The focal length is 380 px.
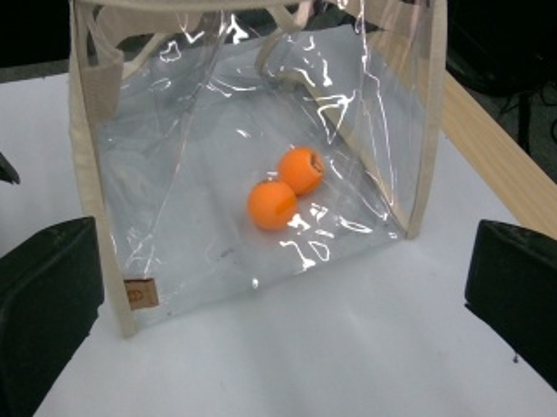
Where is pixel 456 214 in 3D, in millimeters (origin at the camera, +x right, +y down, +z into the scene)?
(161, 5, 354)

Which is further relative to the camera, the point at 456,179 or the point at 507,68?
the point at 507,68

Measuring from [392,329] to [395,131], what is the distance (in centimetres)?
19.7

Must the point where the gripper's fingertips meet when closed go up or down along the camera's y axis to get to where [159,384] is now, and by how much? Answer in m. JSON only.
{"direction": "down", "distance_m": 0.110}

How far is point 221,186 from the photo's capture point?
13.11 inches

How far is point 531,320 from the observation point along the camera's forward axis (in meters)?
0.075

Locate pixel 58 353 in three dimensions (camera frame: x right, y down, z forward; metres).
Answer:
(-0.040, 0.026, 0.066)

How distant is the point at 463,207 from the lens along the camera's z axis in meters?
0.360

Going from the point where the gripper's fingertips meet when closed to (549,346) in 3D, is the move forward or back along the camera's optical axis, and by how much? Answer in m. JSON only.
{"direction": "back", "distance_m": 0.040}

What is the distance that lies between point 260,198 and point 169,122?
133 mm

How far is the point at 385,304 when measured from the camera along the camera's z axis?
0.298 meters

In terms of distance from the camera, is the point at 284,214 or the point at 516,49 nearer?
the point at 284,214

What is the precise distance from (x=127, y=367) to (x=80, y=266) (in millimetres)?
208

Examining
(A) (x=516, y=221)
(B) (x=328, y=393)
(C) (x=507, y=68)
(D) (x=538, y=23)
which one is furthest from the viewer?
(C) (x=507, y=68)

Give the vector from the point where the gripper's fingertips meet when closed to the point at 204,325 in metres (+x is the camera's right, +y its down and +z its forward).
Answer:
(-0.054, 0.078, 0.156)

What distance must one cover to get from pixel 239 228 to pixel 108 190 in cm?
11.6

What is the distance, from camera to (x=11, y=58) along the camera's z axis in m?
1.050

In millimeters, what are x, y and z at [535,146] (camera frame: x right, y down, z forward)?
(900, -218, 1387)

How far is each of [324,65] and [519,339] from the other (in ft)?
1.294

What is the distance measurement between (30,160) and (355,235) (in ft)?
0.957

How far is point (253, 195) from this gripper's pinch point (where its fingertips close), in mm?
199

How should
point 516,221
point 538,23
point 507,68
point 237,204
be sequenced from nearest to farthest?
1. point 237,204
2. point 516,221
3. point 538,23
4. point 507,68

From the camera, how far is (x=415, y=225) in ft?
1.062

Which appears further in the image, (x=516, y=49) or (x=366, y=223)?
(x=516, y=49)

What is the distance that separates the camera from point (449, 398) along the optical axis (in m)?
0.269

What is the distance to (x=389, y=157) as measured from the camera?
14.44 inches

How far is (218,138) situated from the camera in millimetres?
362
